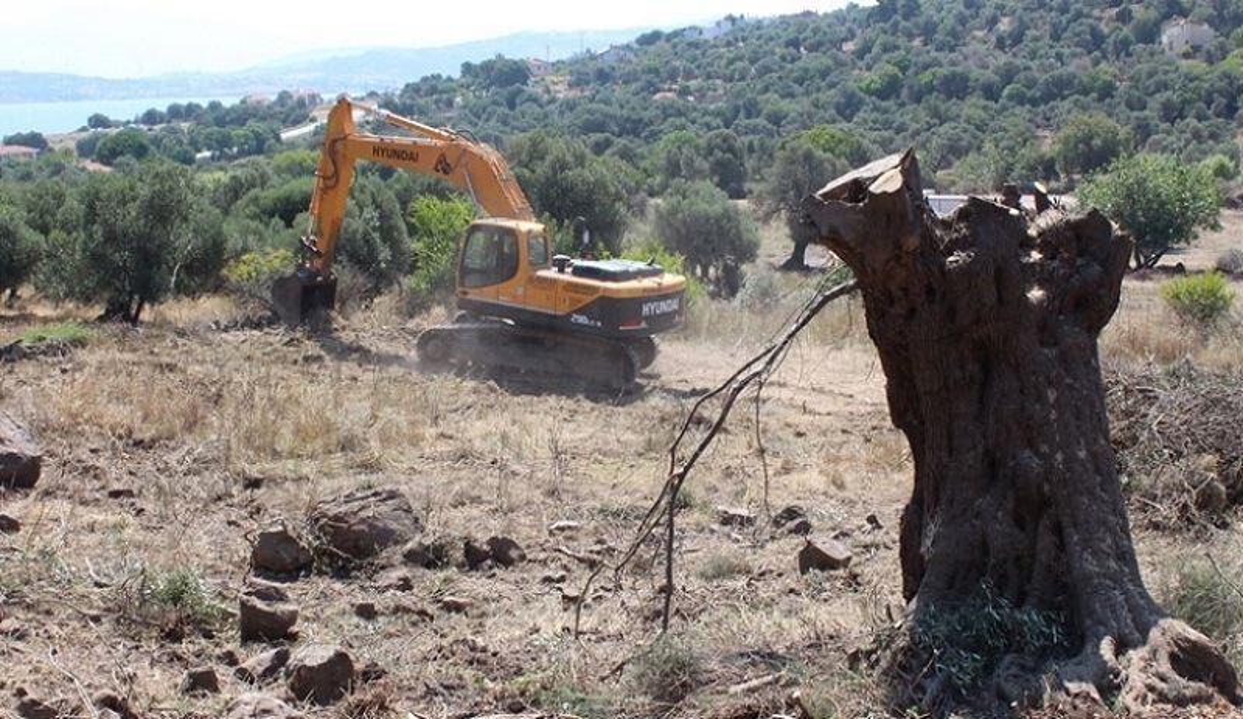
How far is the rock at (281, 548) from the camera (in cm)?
832.8
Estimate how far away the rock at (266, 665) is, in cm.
657.4
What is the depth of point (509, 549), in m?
8.695
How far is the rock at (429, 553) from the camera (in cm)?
857.8
